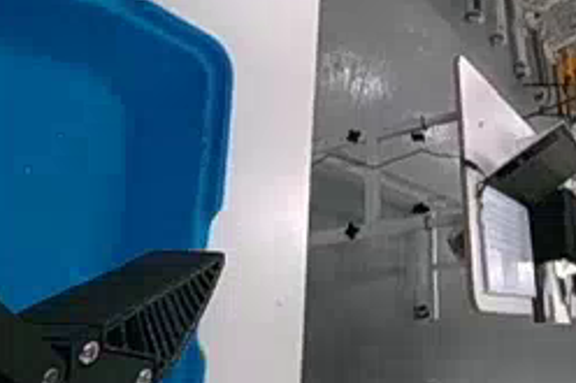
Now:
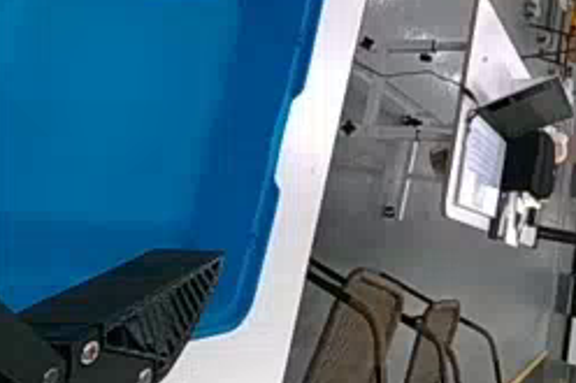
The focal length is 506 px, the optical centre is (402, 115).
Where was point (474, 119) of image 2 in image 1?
[485, 191]
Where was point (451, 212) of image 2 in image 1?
[484, 303]
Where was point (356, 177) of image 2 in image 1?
[375, 283]
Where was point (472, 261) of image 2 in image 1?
[525, 349]
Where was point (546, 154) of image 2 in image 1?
[574, 212]
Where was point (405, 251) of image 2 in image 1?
[450, 353]
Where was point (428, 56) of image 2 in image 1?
[420, 135]
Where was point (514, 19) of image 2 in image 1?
[506, 82]
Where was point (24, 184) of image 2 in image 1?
out of view
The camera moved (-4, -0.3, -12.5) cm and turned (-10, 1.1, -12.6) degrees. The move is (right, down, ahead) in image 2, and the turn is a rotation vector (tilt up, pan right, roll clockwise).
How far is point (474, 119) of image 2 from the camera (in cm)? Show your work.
Match in image 1: (485, 191)
Lens distortion: small
With the camera's turn undone = (485, 191) rotated by (10, -1.1, 12.6) degrees = (465, 118)
Parallax in x = 465 - 474 = -9 px, too small to triangulate
Depth: about 130.2 cm
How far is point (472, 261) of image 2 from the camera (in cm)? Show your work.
Match in image 1: (525, 349)
Lens distortion: small
With the camera's turn undone = (525, 349) rotated by (10, -1.1, 12.6) degrees = (466, 267)
Parallax in x = 466 - 472 = -6 px, too small to triangulate
Depth: about 384.8 cm
